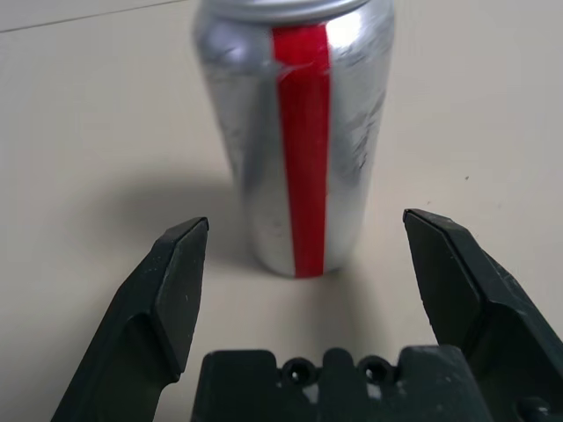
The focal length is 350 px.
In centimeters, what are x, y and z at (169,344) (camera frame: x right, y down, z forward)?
(-2.7, 3.2, 8.2)

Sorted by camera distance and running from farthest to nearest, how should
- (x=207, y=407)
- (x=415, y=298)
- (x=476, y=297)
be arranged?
(x=415, y=298) → (x=476, y=297) → (x=207, y=407)

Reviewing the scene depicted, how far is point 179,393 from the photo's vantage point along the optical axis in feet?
0.474

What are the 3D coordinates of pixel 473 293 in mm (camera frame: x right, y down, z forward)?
(44, 19, 79)

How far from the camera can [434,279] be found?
0.103m

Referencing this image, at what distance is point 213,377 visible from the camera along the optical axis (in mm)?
61

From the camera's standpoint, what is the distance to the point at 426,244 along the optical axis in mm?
110

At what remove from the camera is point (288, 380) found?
61 mm

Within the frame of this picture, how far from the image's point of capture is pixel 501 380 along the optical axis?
7.4cm

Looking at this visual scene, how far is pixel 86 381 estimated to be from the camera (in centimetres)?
6.3

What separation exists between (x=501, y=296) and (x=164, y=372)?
82 mm

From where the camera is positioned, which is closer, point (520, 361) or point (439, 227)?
point (520, 361)

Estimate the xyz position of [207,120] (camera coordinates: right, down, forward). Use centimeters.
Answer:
(-5.8, -7.1, 26.5)

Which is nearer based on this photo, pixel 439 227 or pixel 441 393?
pixel 441 393

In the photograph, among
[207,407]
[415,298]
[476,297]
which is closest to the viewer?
[207,407]

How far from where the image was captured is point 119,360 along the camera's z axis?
0.228ft

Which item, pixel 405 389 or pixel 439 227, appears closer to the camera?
pixel 405 389

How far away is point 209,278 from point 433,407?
0.138 metres

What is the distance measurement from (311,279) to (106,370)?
0.388ft

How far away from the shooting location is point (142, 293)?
82 millimetres

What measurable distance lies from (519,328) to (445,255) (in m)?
0.028
